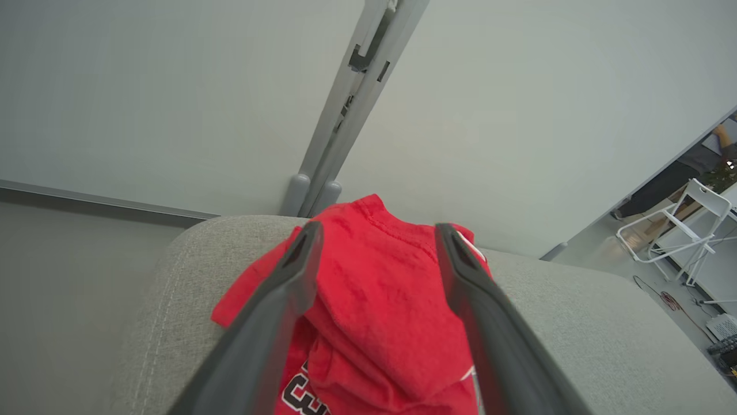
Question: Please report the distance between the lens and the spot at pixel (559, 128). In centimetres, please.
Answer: 63.7

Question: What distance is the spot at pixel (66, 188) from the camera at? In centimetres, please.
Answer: 48.2

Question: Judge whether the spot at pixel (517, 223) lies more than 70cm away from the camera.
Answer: Yep.

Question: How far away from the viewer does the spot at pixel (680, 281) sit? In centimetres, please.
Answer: 243.0

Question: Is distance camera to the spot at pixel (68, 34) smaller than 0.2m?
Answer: Nope.

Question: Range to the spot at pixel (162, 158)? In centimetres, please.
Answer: 49.1

